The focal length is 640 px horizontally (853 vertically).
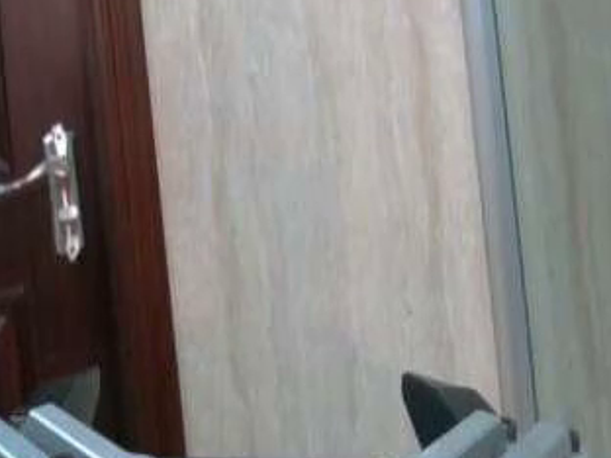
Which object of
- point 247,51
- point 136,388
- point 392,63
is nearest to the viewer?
point 136,388

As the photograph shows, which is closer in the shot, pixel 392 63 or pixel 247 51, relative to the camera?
pixel 247 51

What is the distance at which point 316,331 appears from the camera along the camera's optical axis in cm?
91.2

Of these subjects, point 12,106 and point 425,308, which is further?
point 425,308

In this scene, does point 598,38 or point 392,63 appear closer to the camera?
point 598,38

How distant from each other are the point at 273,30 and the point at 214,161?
6.54 inches

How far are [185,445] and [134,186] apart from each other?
26.1cm

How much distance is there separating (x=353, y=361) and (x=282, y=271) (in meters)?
0.143

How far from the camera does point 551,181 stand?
3.082ft

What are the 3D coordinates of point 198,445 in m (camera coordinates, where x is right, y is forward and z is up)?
(-0.144, 0.843, -0.213)

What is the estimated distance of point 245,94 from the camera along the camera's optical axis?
2.890 feet

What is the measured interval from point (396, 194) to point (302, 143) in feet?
0.508

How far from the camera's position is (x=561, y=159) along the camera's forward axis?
3.012ft

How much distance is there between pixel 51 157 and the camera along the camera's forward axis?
864mm

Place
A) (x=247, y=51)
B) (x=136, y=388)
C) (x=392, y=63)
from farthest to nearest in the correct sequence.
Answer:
(x=392, y=63)
(x=247, y=51)
(x=136, y=388)

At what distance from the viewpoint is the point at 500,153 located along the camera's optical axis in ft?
3.219

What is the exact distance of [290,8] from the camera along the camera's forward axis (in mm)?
907

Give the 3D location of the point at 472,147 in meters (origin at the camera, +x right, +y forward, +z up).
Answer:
(0.248, 1.007, 0.094)

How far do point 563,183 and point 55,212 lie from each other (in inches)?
27.69

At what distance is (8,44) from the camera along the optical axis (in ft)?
2.796

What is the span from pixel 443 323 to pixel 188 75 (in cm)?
46.5

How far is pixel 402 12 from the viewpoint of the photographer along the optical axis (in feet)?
3.180

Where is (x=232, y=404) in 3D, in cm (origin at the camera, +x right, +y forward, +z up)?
(-10.3, 86.7, -17.7)
